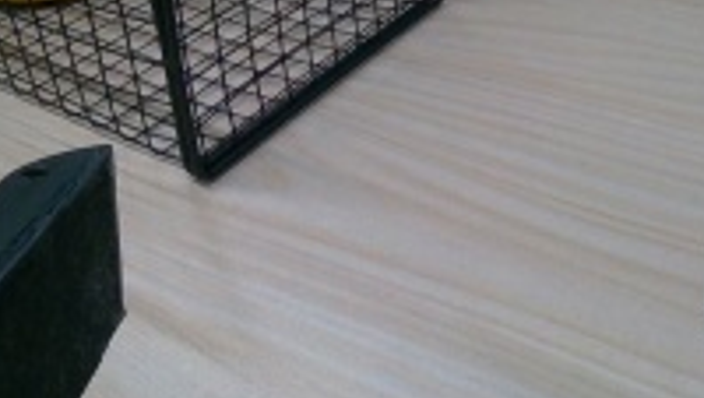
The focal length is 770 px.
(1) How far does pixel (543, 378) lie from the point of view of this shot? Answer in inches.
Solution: 7 in.
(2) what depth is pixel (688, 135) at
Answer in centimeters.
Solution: 23 cm.
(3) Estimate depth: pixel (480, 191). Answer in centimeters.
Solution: 22 cm.
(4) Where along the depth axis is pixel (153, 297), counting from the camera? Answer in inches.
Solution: 7 in.
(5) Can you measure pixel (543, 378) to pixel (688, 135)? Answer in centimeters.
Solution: 11 cm.
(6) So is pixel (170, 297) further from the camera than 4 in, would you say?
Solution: Yes.
